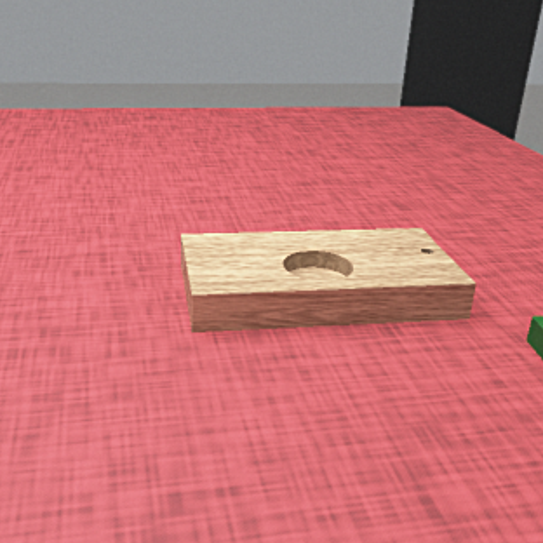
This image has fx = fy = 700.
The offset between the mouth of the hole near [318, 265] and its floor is 1.3 cm.
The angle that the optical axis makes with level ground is 25 degrees.
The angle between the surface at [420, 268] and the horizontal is 0 degrees.
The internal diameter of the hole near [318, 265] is 4.7 cm.
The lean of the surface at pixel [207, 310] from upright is 0 degrees.
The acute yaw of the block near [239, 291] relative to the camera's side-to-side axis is 11 degrees.
